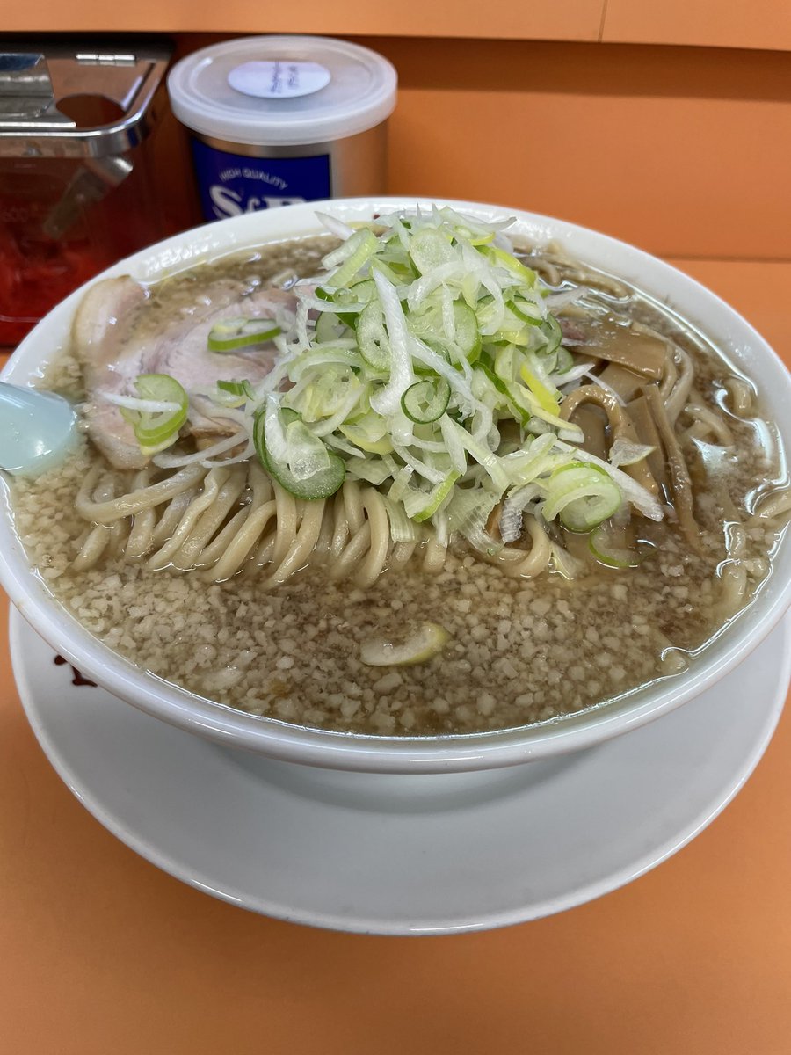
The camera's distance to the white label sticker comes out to 35.8cm.
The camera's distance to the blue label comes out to 35.3cm.
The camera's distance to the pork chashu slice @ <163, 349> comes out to 28.2cm.
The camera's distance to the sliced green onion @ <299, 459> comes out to 24.1cm.
